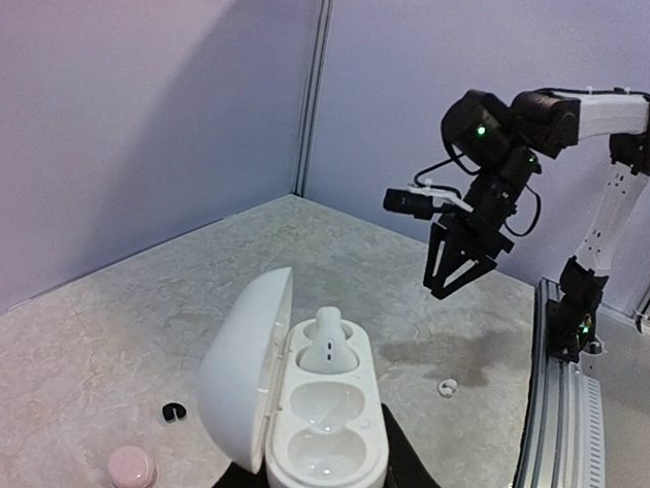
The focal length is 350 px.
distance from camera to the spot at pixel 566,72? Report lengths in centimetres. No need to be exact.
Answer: 58 cm
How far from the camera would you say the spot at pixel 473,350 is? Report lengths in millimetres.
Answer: 512 mm
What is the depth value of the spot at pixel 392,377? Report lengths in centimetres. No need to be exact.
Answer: 45 cm
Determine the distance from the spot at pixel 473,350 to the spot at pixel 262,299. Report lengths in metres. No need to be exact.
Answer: 0.52 m
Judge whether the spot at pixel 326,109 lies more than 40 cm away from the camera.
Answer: yes
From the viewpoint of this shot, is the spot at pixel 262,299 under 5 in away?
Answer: yes
